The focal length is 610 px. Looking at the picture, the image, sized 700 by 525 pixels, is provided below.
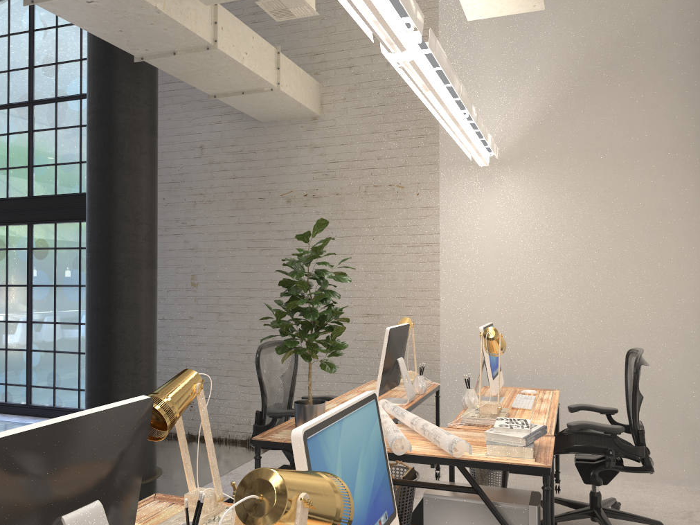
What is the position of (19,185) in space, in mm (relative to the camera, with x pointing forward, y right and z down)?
(7218, -3875, -903)

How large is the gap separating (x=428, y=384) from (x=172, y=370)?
2811mm

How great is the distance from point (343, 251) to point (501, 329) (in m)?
1.52

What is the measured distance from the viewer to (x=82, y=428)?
132cm

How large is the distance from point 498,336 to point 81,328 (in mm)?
5168

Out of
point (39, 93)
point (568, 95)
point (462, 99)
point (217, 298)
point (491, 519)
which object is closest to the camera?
point (491, 519)

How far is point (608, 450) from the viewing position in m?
3.41

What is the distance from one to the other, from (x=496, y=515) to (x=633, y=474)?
7.75ft

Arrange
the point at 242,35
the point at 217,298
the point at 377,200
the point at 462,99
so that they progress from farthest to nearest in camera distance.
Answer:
the point at 217,298 > the point at 377,200 > the point at 242,35 > the point at 462,99

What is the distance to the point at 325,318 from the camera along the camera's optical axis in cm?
312

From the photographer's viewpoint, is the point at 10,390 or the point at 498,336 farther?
the point at 10,390

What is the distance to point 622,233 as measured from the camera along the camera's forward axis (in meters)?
4.68

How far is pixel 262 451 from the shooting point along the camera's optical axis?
17.9 feet

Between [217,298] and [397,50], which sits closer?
[397,50]

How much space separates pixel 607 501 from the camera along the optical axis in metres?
3.81

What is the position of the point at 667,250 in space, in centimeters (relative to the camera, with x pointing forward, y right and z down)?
(457, 236, -9)

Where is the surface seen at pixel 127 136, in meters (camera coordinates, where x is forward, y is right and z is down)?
(4.64, -1.68, -0.95)

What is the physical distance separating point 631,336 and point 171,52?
12.7 ft

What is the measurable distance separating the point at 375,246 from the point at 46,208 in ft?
13.3

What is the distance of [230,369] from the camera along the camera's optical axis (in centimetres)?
580

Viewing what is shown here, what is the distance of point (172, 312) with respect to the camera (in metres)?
6.05

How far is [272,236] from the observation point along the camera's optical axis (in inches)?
224

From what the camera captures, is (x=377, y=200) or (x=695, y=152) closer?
(x=695, y=152)
